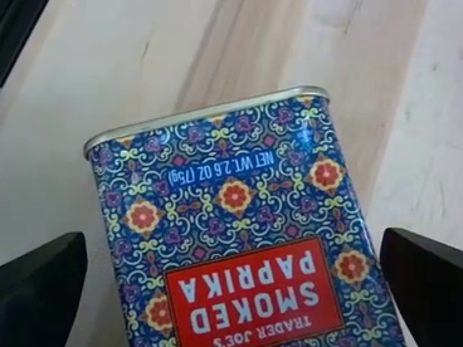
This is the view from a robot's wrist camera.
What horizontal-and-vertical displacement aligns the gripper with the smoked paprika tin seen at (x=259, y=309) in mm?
2 to the right / 4 down
